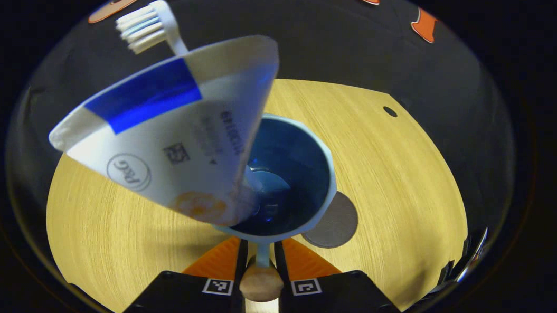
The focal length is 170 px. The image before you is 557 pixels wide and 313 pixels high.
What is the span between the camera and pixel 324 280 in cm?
6.3

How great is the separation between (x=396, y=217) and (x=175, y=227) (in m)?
0.36

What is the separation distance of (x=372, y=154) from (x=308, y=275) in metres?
0.30

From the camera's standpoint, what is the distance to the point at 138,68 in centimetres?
23.4

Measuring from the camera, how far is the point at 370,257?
18.5cm

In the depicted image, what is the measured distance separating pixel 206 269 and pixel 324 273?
0.223ft

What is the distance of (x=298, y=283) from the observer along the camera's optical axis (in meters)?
0.06

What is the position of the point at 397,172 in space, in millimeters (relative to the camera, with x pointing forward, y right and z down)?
(284, 248, 33)

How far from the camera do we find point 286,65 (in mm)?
341

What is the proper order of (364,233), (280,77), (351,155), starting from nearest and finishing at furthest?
(364,233) → (351,155) → (280,77)

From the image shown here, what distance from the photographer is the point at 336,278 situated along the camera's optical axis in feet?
0.21

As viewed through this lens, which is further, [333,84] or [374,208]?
[333,84]

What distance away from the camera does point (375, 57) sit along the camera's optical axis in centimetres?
30.2

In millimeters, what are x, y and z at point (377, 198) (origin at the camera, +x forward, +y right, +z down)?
(245, 172, 78)

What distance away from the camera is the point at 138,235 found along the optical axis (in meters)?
0.17

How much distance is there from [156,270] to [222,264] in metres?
0.18

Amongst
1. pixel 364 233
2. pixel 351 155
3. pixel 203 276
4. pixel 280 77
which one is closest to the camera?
pixel 203 276

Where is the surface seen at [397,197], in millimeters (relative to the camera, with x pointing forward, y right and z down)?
(250, 227, 81)

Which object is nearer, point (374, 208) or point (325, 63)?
point (374, 208)

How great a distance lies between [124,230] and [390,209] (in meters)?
0.46

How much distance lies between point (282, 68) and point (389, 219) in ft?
1.36
